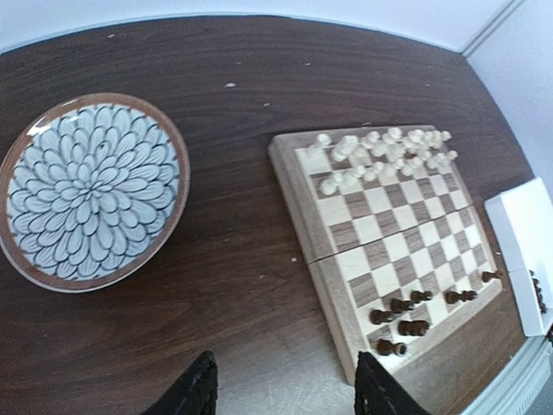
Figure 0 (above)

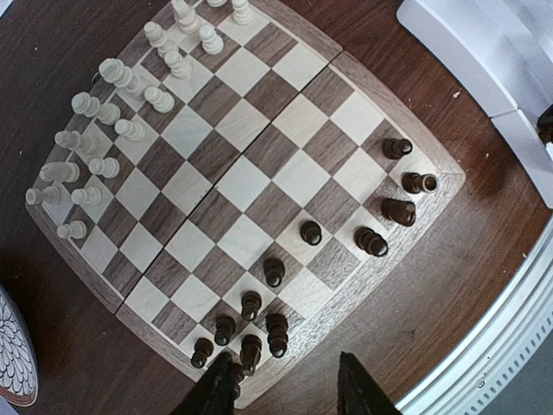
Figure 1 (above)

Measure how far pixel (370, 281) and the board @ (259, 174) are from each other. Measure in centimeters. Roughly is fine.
12 centimetres
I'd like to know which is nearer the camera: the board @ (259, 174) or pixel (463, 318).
The board @ (259, 174)
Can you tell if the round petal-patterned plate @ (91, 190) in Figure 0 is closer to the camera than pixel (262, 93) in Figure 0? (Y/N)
Y
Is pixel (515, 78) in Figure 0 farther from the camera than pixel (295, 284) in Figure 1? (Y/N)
Y
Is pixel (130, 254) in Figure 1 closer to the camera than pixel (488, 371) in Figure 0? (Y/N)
Y
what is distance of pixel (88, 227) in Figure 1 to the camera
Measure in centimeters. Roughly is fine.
21 centimetres
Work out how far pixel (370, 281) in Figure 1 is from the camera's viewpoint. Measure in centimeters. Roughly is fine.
21 centimetres
